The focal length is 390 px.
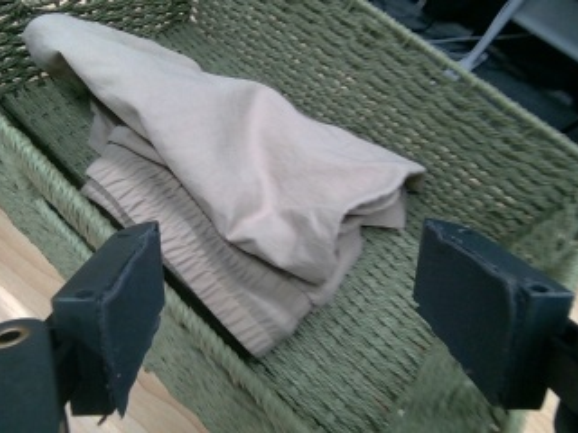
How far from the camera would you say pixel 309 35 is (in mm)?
334

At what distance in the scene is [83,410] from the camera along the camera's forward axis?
0.222ft

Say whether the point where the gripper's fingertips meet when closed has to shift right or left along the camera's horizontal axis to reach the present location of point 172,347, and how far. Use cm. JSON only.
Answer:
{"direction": "left", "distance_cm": 5.2}

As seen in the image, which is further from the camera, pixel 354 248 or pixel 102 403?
pixel 354 248

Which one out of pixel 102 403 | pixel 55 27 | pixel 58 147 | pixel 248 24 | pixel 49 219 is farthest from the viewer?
pixel 248 24

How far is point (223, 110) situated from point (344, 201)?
0.336 feet

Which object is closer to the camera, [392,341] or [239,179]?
[239,179]

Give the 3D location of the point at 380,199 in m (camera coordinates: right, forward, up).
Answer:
(0.056, 0.248, 0.011)

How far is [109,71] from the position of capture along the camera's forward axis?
0.742 feet

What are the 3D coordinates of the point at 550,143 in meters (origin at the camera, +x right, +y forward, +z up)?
(0.176, 0.279, 0.050)

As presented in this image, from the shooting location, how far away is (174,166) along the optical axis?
0.228m

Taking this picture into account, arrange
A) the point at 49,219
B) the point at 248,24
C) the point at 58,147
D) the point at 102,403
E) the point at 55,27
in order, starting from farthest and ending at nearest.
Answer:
the point at 248,24, the point at 58,147, the point at 55,27, the point at 49,219, the point at 102,403

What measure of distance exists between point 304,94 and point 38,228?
25.3cm

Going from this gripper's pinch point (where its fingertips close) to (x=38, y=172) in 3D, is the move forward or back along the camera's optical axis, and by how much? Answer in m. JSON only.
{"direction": "forward", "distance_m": 0.038}

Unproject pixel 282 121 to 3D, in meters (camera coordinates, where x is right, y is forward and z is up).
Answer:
(-0.005, 0.288, 0.070)

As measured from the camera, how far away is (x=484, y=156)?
306mm

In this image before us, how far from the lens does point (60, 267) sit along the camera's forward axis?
232mm

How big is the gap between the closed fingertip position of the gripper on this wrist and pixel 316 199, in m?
0.134

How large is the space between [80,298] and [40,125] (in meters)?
0.297

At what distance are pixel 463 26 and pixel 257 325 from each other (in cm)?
206.9

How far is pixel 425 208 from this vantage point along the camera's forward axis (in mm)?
361

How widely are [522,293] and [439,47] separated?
6.490ft

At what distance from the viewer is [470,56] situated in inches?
67.91

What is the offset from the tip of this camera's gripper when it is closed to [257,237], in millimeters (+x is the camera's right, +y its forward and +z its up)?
(-18, 114, -3)

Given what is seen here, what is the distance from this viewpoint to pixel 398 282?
32.0 cm

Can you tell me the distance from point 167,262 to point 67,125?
0.536 ft

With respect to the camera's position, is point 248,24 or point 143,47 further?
point 248,24
